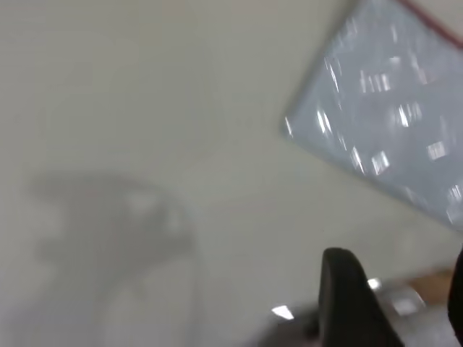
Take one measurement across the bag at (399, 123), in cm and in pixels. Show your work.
Physical size ~ 21.0 cm
Opposite edges: (369, 180), (446, 38)
Size in the image = sqrt((446 - 369)**2 + (180 - 38)**2) = 162 px
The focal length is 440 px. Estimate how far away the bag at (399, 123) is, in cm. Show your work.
Depth = focal length * physical size / size in the image = 440 * 21.0 / 162 = 57.0 cm
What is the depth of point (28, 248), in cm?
44.1
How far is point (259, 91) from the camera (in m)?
0.506
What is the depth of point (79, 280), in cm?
45.2
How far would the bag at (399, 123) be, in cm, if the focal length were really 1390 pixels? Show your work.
Depth = focal length * physical size / size in the image = 1390 * 21.0 / 162 = 180.2 cm
